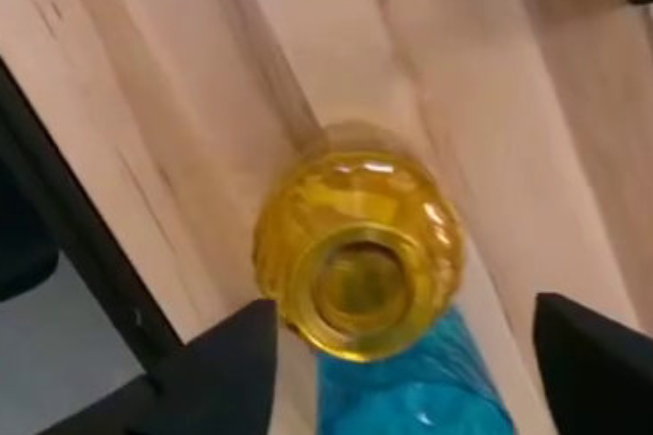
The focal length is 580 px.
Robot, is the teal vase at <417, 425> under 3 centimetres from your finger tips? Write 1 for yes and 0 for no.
0
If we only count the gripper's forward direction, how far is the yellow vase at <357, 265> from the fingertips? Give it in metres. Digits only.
0.032
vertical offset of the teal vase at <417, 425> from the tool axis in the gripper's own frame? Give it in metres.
down 0.050
